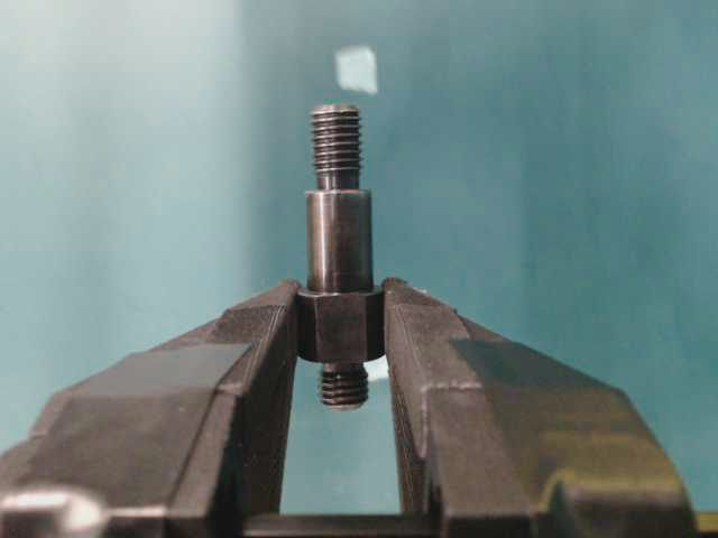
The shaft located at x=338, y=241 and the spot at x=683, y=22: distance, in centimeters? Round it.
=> 16
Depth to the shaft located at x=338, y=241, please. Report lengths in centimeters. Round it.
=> 15
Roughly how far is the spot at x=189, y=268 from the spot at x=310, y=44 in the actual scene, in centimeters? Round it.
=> 8
